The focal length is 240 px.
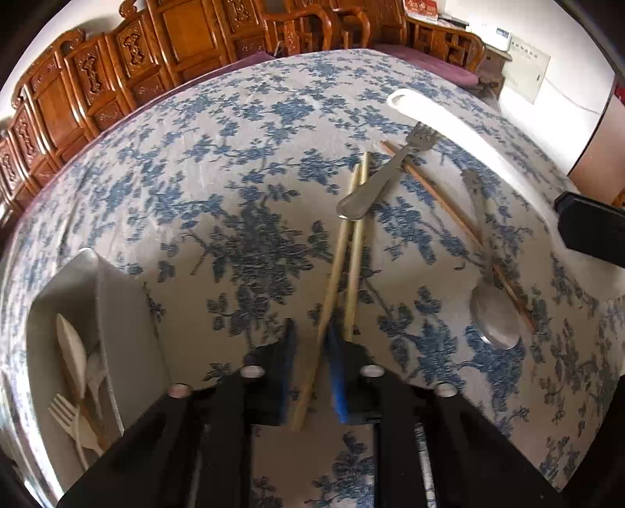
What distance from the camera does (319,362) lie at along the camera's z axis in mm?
123

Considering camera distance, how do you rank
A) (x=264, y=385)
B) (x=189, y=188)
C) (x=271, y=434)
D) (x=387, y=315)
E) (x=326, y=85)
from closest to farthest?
1. (x=264, y=385)
2. (x=271, y=434)
3. (x=387, y=315)
4. (x=189, y=188)
5. (x=326, y=85)

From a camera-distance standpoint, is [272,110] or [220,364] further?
[272,110]

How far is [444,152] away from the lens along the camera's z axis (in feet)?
0.648

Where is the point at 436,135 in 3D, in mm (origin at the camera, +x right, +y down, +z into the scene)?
(138, -145, 212)

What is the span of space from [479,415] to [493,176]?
9.26 inches

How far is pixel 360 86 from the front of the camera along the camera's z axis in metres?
0.276

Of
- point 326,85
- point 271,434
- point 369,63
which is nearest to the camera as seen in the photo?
point 271,434

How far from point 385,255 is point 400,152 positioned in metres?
0.108

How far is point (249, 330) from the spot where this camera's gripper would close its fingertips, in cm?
3.6

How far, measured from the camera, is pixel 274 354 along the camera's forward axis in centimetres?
9.0

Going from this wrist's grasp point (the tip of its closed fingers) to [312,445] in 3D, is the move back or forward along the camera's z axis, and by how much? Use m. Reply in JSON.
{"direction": "back", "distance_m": 0.029}

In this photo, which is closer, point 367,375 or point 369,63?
point 367,375

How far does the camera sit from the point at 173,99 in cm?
32.8

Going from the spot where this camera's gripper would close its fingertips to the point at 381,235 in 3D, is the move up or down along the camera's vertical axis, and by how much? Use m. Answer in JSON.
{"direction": "up", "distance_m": 0.055}

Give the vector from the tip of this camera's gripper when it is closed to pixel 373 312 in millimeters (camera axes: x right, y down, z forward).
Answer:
(35, -8, 2)

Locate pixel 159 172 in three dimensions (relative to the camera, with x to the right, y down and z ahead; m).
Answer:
(-0.167, -0.102, 0.210)

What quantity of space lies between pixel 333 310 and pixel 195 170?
185 mm

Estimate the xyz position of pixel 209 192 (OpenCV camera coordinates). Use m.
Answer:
(-0.087, -0.062, 0.185)

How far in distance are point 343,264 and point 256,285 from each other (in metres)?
0.056

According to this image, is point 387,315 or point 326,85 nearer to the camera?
point 387,315

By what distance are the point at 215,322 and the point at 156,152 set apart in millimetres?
245

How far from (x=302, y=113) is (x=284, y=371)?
265mm

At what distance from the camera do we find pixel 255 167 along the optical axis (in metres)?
0.195

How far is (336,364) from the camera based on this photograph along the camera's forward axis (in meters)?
0.089

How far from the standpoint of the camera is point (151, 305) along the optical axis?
0.464 feet

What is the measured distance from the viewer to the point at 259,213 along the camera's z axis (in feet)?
0.559
